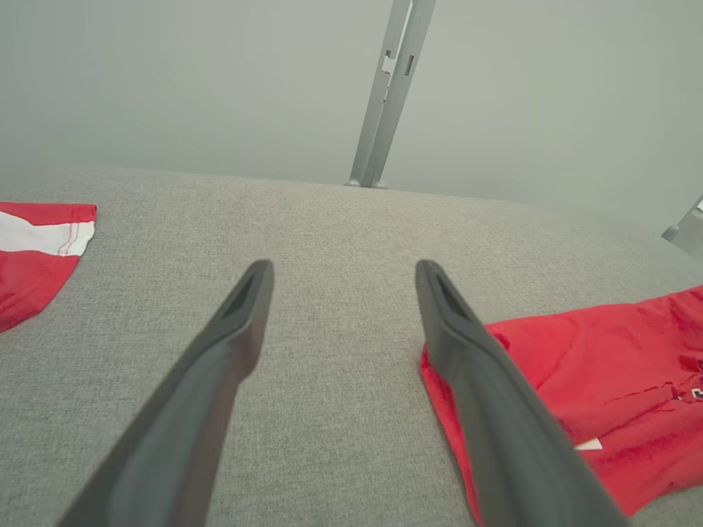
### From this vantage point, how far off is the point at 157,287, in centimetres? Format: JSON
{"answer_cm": 24.6}

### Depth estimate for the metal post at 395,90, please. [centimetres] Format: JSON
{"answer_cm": 68.6}

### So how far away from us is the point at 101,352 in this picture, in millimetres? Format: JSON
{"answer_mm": 200}

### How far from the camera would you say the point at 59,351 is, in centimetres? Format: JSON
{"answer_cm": 19.4}

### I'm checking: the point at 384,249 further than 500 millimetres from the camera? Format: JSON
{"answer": false}

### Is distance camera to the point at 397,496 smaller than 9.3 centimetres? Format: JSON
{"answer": false}

